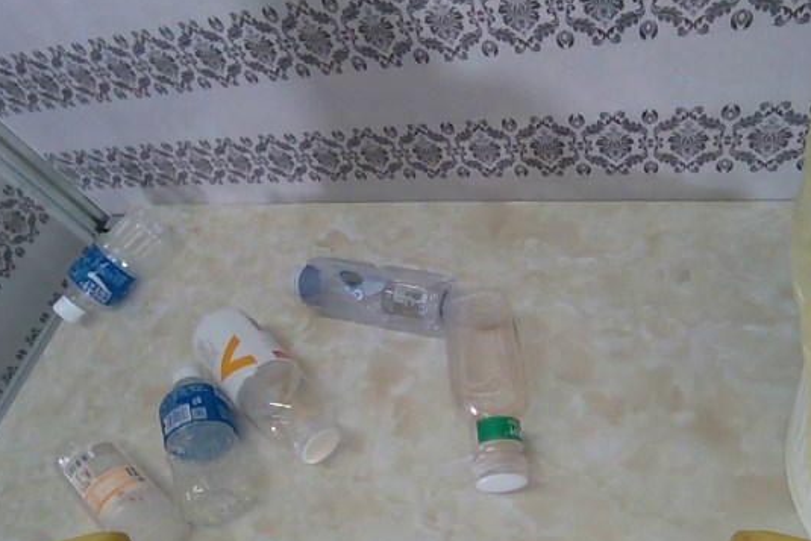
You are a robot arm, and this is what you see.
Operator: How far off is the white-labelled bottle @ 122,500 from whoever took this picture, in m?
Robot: About 0.518 m.
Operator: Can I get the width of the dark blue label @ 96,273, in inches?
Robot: That'd be about 2.6 in.
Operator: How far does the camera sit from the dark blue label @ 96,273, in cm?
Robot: It's about 70.0 cm away.
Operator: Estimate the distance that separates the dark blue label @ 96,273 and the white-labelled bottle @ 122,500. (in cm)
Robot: That's roughly 31.0 cm.
